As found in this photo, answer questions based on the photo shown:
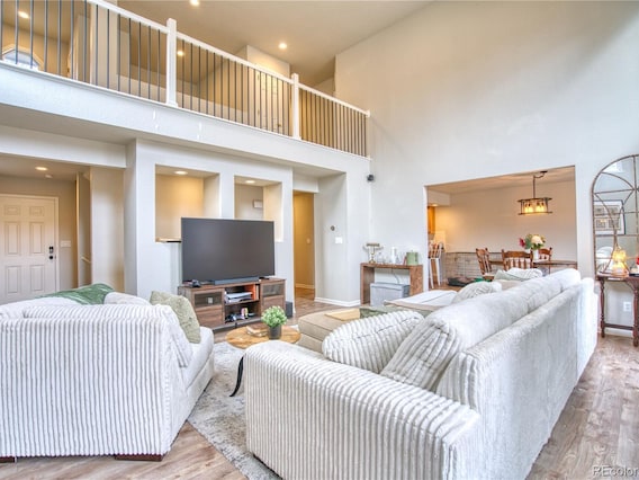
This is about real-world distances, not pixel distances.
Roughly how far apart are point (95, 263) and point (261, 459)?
4.21 metres

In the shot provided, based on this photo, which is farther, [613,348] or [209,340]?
[613,348]

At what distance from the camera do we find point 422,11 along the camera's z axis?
5813 millimetres

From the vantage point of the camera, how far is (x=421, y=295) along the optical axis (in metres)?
3.81

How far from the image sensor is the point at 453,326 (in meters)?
1.21

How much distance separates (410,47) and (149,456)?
21.9 feet

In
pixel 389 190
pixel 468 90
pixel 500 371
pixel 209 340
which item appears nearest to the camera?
pixel 500 371

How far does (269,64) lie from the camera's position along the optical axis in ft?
23.3

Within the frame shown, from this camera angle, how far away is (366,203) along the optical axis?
6512 millimetres

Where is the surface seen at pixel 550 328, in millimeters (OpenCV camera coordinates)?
(1244, 477, 1868)

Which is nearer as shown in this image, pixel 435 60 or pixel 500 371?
pixel 500 371

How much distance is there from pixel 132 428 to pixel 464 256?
27.2 ft

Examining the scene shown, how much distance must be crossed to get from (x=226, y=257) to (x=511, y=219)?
6750 mm

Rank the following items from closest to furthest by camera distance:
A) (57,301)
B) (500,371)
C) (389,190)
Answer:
(500,371) → (57,301) → (389,190)

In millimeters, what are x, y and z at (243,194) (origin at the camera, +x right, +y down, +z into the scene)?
(-1509, -898, 6539)

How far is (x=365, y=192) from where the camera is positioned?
6503 millimetres

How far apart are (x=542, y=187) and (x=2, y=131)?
9266 millimetres

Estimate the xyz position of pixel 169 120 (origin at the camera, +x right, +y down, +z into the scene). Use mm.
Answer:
(-1785, -1419, 3889)

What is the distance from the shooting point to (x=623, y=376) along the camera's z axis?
2.92 meters

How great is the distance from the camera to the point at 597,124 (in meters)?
4.23

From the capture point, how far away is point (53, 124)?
3.40m

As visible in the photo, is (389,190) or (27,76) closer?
(27,76)

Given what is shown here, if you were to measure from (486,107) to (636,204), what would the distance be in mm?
2230
